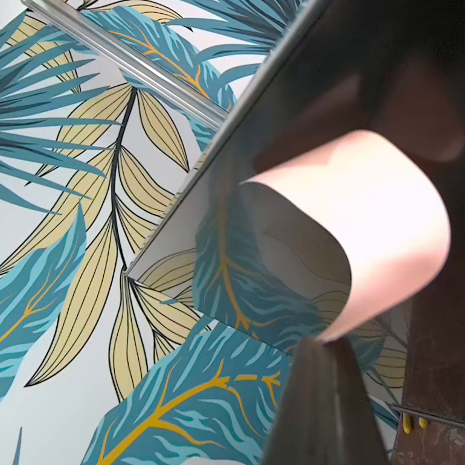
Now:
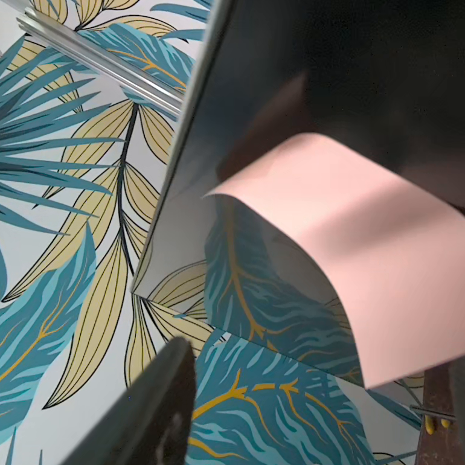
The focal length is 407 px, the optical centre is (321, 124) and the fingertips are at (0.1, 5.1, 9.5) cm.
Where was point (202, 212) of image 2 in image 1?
[204, 201]
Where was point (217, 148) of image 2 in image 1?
[258, 139]
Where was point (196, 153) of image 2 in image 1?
[239, 141]
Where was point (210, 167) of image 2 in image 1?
[246, 157]
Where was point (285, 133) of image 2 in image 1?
[340, 128]
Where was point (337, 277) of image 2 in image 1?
[358, 272]
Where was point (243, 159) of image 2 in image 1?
[288, 151]
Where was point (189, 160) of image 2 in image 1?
[231, 147]
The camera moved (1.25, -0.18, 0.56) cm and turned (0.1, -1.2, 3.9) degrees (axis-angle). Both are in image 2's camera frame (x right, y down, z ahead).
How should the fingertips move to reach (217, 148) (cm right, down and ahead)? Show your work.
In image 1: (258, 139)
Lens distortion: small
Corrected for the turn = (258, 139) rotated by (-0.1, 1.2, -3.9) degrees = (268, 144)
Shift in x = 268 - 217 = 51 px
Pixels from centre = 268 - 321 = -53 px
Depth = (focal length · move right - pixels from centre · move ahead) / shift = (407 · 1.25 - (-53) · 0.56) / 51 = (508.75 - (-29.68)) / 51 = 538.43 / 51 = 10.6 cm
Right of the camera = (x - centre x) · depth / focal length = (217 - 321) · 10.6 / 407 = -2.7 cm
Down from the camera = (y - centre y) · depth / focal length = (148 - 124) · 10.6 / 407 = 0.6 cm
From the fingertips = (right, down, depth) - fingertips = (-2.7, 0.6, 10.6) - (0.1, 5.1, 9.5) = (-2.8, -4.5, 1.1) cm
Would the fingertips close on that exact spot? no
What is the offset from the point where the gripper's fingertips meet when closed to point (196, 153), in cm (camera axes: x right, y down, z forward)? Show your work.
In image 1: (239, 141)
Lens distortion: small
Corrected for the turn = (239, 141) rotated by (-0.1, 1.2, -3.9) degrees = (249, 147)
Shift in x = 249 - 196 = 53 px
Pixels from centre = 249 - 321 = -72 px
Depth = (focal length · move right - pixels from centre · move ahead) / shift = (407 · 1.25 - (-72) · 0.56) / 53 = (508.75 - (-40.32)) / 53 = 549.07 / 53 = 10.4 cm
Right of the camera = (x - centre x) · depth / focal length = (196 - 321) · 10.4 / 407 = -3.2 cm
Down from the camera = (y - centre y) · depth / focal length = (153 - 124) · 10.4 / 407 = 0.7 cm
From the fingertips = (right, down, depth) - fingertips = (-3.2, 0.7, 10.4) - (0.1, 5.1, 9.5) = (-3.3, -4.4, 0.9) cm
Would the fingertips close on that exact spot? no
